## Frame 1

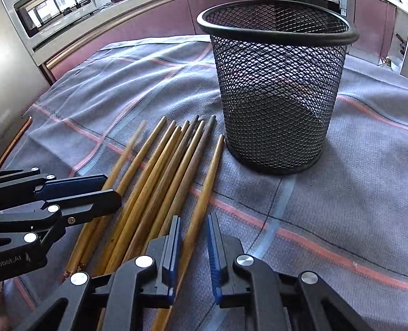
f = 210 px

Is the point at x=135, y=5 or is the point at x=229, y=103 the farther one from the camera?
point at x=135, y=5
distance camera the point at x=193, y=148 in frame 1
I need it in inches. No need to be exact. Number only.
6
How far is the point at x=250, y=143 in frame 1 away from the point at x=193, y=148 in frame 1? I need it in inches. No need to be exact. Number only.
2
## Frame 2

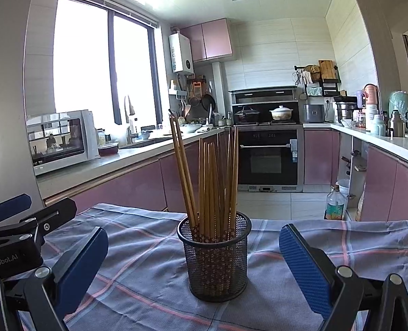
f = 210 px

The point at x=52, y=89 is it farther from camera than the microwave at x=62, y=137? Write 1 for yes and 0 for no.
1
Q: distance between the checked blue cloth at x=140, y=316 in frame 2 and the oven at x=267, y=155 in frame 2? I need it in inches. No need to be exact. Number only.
93
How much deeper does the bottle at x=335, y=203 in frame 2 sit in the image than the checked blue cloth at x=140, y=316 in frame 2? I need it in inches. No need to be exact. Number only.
52
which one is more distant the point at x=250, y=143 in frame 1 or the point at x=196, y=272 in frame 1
point at x=250, y=143 in frame 1
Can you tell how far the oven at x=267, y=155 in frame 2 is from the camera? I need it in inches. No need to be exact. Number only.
94
